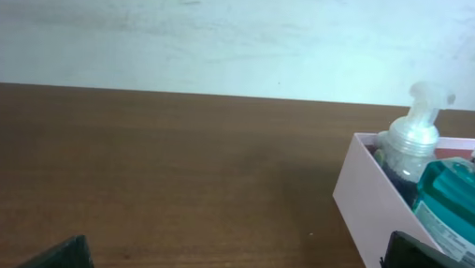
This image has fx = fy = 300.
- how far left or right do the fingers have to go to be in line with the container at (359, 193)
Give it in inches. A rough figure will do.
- 5 inches right
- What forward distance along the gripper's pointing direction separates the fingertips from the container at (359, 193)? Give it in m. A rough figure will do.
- approx. 0.19 meters
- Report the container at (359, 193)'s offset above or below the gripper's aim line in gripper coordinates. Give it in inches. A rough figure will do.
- 5 inches down
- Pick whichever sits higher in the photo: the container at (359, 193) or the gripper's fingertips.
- the container at (359, 193)
